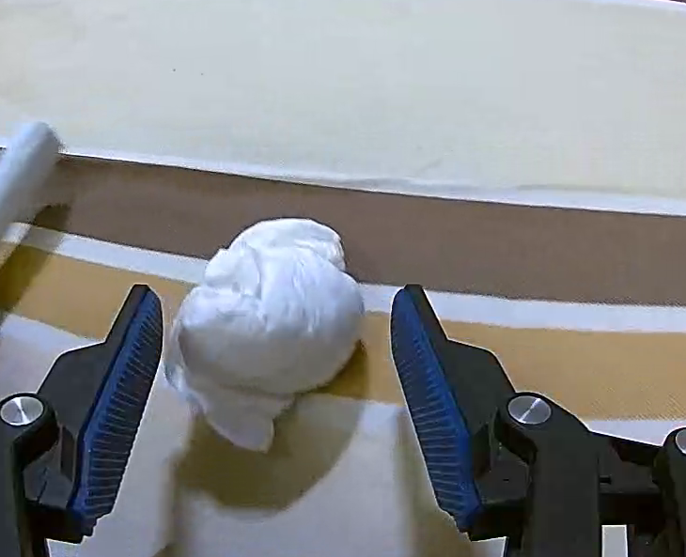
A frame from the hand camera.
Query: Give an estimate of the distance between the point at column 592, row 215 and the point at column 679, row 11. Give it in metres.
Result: 0.130
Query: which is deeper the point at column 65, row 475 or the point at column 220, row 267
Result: point at column 220, row 267
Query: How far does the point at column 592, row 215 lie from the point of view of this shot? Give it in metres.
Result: 0.161
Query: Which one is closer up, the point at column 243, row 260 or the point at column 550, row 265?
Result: point at column 243, row 260
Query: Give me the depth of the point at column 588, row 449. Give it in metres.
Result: 0.077
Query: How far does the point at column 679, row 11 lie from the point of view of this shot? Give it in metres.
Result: 0.206
